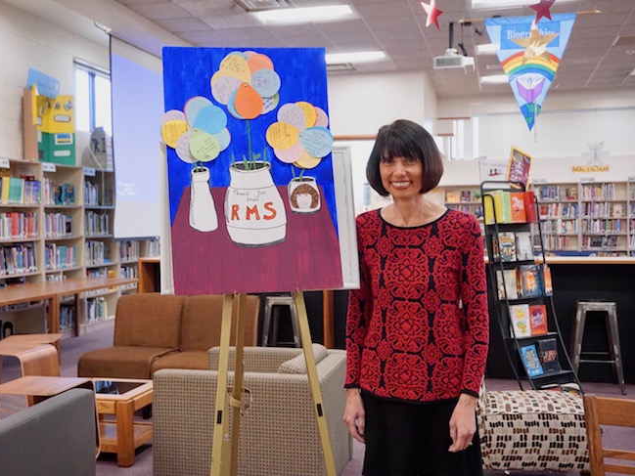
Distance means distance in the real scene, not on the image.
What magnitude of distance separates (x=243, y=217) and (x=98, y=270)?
7398mm

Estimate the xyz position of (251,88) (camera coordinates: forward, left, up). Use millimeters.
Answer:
(2203, 213, 487)

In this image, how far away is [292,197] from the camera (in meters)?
2.19

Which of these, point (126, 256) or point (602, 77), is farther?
point (602, 77)

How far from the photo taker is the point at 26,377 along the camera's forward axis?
3810 millimetres

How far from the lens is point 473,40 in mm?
8885

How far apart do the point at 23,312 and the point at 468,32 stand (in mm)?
6275

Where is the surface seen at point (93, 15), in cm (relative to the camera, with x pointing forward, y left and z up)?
(699, 232, 231)

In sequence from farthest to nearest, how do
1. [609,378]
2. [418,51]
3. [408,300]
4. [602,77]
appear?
[602,77]
[418,51]
[609,378]
[408,300]

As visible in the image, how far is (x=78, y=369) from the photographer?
15.5 ft

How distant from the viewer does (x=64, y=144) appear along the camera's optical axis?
7.96 metres

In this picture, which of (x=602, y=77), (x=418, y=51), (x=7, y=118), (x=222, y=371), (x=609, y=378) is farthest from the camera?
(x=602, y=77)

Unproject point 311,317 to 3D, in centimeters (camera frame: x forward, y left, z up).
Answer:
(606, 5, -71)

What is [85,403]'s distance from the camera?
2.92m

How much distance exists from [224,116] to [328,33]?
6615mm

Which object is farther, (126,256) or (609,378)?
(126,256)

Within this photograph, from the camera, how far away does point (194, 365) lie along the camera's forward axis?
4.42 m

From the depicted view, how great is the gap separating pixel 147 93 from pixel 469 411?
25.4 ft

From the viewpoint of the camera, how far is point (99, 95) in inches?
368

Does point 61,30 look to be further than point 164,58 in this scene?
Yes

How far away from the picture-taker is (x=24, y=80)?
7.84 metres

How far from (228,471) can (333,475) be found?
34 centimetres

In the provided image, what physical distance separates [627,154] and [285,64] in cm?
1146
